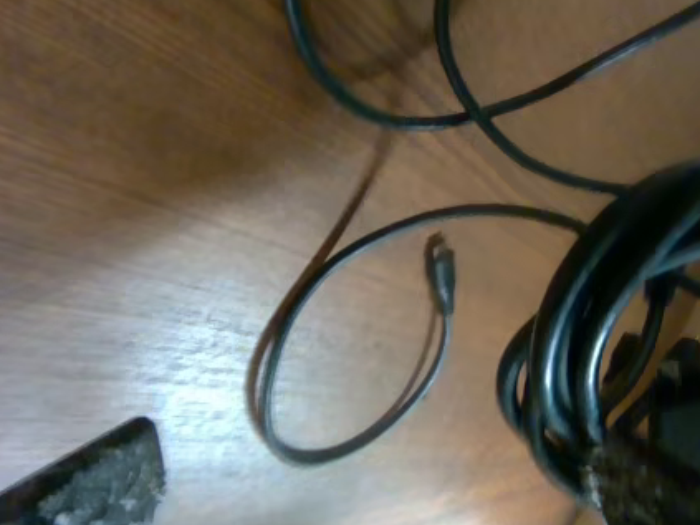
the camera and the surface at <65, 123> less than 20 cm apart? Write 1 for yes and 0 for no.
1
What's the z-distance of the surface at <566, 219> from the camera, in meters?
around 0.378 m
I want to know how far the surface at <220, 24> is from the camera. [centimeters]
around 17.9 cm
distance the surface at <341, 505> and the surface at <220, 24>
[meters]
around 0.283 m
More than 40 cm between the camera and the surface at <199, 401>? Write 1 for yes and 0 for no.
0
